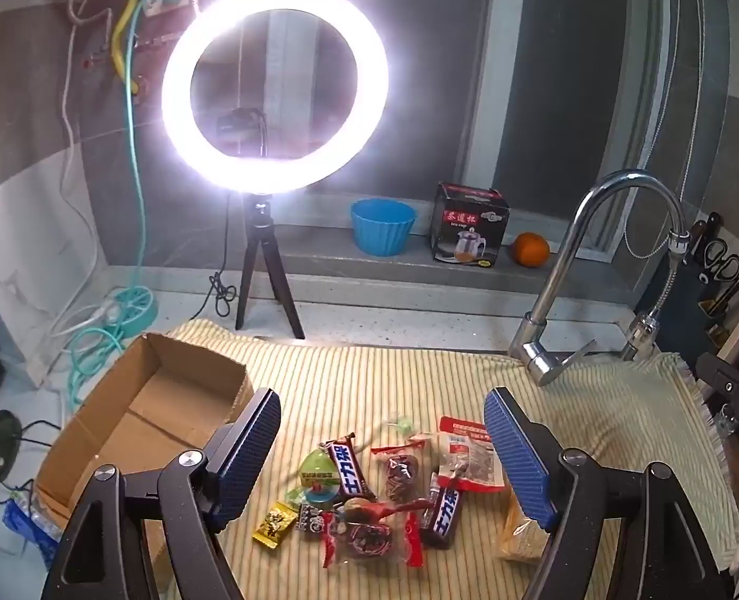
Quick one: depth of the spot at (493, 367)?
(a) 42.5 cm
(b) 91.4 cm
a
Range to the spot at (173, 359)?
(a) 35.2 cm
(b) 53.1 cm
a
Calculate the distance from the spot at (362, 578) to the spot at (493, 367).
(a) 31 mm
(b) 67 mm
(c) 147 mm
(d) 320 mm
d
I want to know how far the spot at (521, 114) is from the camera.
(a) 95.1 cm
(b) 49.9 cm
b
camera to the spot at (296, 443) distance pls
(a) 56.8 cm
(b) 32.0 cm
b
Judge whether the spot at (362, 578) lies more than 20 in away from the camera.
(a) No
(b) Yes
a
